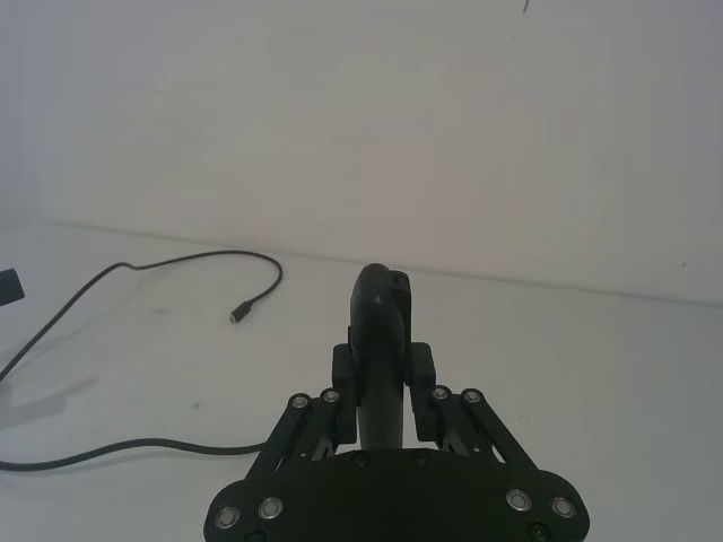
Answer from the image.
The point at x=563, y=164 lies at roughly 561 mm from the camera.
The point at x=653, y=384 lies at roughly 471 mm from the camera.
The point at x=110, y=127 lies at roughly 685 mm from the camera.
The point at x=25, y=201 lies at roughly 803 mm from the camera.
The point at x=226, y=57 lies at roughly 590 mm from the camera.
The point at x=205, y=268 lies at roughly 649 mm from the camera.
